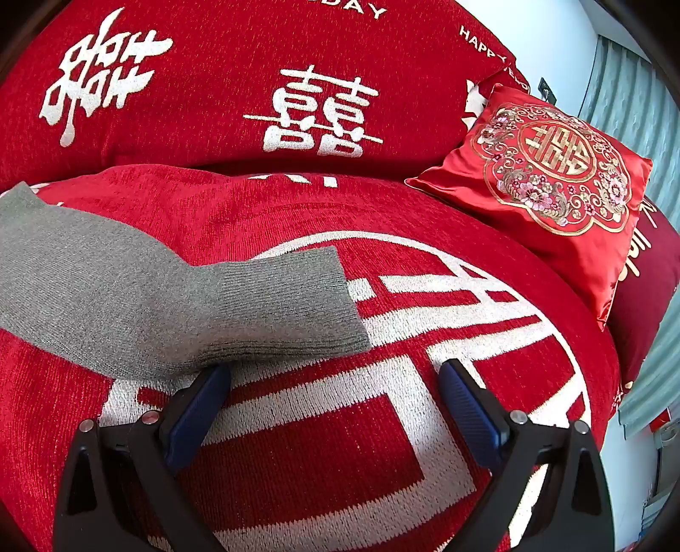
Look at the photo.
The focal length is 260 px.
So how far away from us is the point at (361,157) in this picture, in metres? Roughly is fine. about 0.35 m
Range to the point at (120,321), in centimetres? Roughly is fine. about 9 cm
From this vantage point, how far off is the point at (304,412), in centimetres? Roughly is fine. about 10 cm
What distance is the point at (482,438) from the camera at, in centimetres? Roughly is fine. about 7 cm
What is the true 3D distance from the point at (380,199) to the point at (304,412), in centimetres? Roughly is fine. about 25 cm
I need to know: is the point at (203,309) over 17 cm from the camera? no
